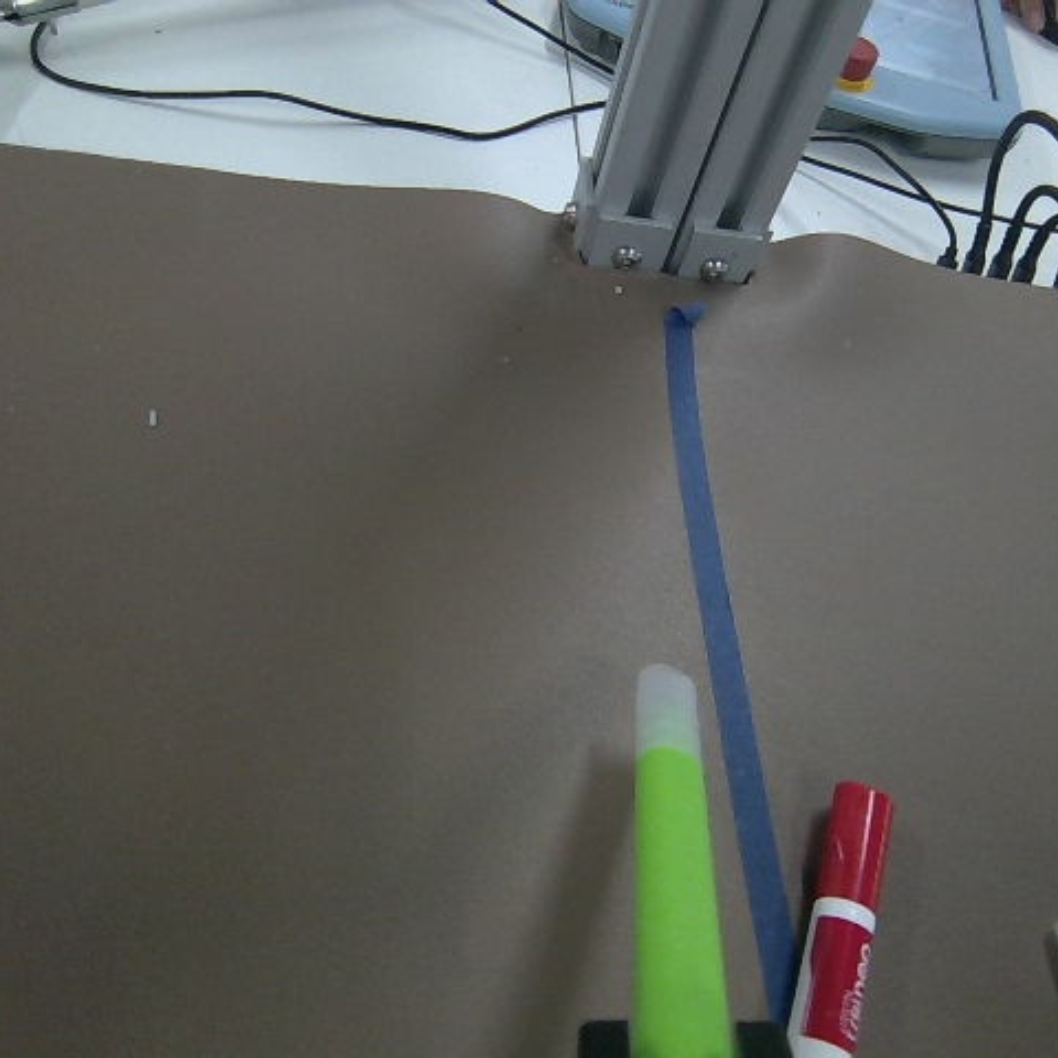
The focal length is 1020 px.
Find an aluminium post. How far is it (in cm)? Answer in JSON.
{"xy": [677, 133], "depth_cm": 32.3}
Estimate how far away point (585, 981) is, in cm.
23.3
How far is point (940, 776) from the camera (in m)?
0.286
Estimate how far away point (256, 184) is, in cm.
35.3
